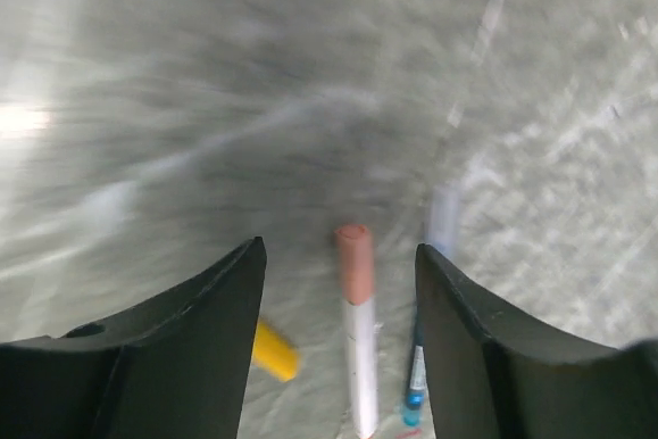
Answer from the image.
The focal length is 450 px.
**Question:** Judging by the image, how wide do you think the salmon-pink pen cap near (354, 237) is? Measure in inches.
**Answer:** Around 0.5 inches across.

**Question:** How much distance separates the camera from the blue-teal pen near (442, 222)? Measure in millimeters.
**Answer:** About 187 millimeters from the camera.

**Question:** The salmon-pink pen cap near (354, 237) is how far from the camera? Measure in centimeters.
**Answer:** It's roughly 16.6 centimeters from the lens.

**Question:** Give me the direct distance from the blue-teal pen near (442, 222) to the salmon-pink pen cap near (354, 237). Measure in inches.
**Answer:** That's roughly 1.7 inches.

